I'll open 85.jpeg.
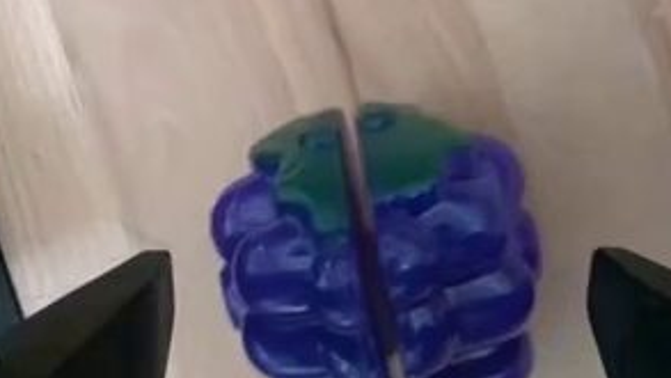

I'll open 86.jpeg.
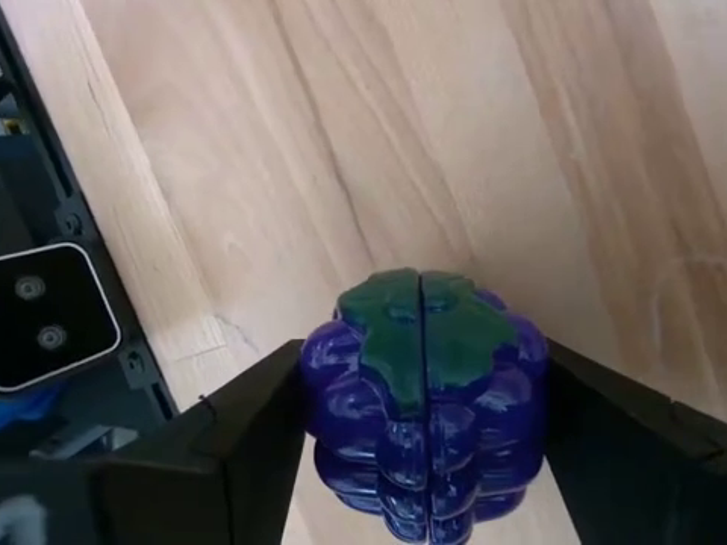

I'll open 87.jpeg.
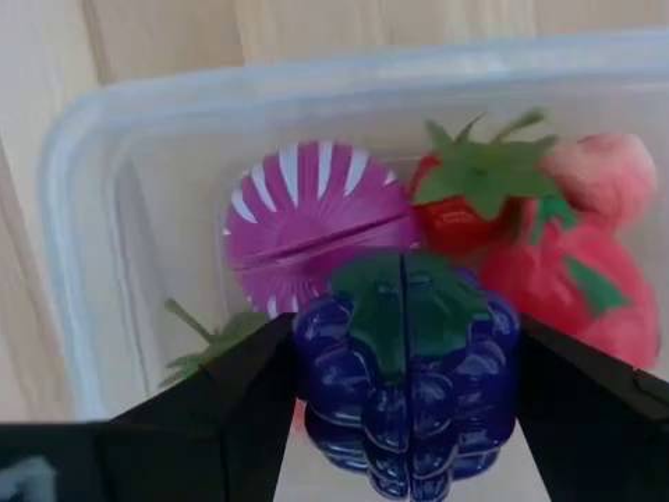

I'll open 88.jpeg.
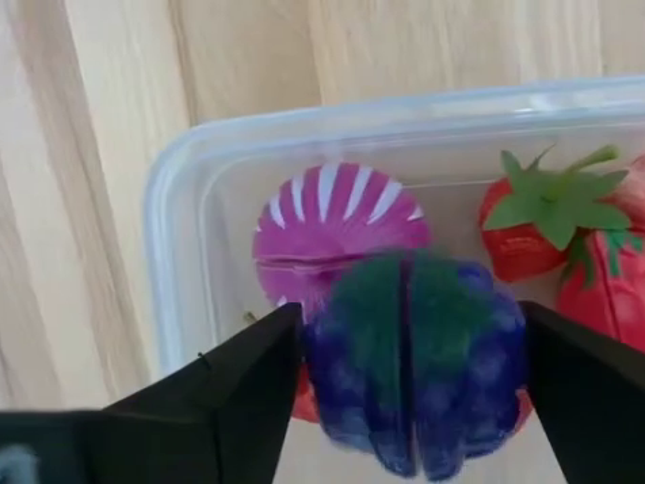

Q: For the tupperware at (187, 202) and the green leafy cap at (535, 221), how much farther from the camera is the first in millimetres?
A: about 62 millimeters
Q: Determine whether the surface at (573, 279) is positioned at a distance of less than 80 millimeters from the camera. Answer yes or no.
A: no
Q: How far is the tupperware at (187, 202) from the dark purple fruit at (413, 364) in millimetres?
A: about 123 millimeters
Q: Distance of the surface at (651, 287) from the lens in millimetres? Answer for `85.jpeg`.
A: about 91 millimeters
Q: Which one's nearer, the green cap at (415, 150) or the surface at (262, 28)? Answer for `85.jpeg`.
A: the green cap at (415, 150)
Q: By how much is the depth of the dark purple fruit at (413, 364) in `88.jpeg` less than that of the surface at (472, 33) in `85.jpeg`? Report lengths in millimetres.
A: 47 millimeters
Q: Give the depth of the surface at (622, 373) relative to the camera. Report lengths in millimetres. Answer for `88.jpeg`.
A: about 63 millimeters
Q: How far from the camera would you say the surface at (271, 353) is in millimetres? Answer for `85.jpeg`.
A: about 106 millimeters
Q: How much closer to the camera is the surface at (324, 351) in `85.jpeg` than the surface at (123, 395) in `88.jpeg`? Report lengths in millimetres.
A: 95 millimeters
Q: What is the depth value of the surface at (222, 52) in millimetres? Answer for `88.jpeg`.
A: about 165 millimeters
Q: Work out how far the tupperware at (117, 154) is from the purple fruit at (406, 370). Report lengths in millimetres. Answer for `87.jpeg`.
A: about 135 millimeters
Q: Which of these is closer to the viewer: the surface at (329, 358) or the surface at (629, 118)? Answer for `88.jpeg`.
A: the surface at (329, 358)
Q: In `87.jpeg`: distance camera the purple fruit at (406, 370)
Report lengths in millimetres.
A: about 77 millimeters
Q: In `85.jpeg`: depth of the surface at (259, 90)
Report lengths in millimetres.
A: about 150 millimeters
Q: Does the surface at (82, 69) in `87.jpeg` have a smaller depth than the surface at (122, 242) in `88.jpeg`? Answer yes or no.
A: yes
